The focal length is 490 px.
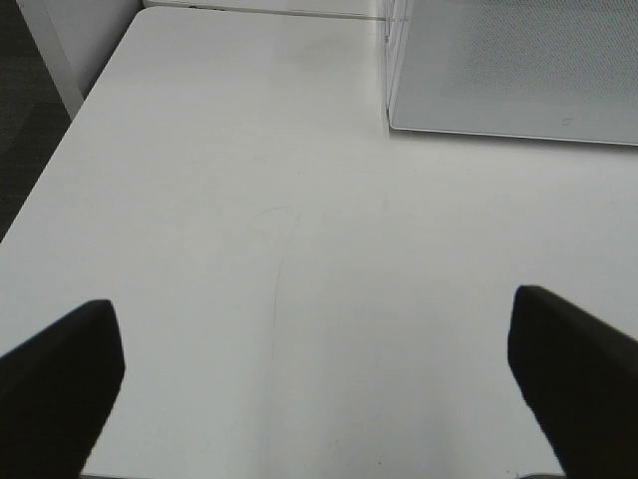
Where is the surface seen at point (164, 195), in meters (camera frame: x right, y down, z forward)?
(-0.149, -0.022, 0.484)

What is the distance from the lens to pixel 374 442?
1.106 ft

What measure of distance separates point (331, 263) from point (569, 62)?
0.969 ft

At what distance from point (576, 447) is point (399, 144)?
0.47 metres

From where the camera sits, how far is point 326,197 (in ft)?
1.60

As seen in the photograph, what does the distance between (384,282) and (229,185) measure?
186 millimetres

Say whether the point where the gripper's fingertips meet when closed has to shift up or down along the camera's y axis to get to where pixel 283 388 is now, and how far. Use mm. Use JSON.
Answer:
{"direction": "down", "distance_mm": 93}

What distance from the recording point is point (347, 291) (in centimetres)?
41.5

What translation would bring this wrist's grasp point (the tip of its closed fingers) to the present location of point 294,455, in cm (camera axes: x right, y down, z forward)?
(-1.5, 12.6, 20.9)

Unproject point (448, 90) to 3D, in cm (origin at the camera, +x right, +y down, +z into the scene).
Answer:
(13.3, -12.9, 50.1)

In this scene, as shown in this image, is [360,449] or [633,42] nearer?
[360,449]

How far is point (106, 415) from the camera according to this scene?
4.49 inches

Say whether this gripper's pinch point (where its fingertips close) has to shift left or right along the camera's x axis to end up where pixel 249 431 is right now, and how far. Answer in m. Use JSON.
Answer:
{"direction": "left", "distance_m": 0.046}

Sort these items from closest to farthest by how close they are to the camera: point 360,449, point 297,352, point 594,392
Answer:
point 594,392 < point 360,449 < point 297,352

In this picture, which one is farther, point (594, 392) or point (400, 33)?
point (400, 33)

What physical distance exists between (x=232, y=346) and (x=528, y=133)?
15.02 inches

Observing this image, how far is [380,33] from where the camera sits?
70.7 cm

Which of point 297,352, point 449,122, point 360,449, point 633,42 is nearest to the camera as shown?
point 360,449

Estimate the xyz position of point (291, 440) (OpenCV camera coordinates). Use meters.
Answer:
(-0.017, 0.151, 0.336)

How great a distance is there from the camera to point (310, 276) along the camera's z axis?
424 mm

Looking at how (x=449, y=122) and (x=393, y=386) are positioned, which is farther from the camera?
(x=449, y=122)

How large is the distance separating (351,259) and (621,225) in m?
0.26

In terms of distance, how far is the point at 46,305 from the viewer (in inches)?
15.75

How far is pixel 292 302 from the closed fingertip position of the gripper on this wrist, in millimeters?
289

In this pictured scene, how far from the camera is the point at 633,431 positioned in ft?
0.26

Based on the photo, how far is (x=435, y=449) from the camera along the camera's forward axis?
33.5cm
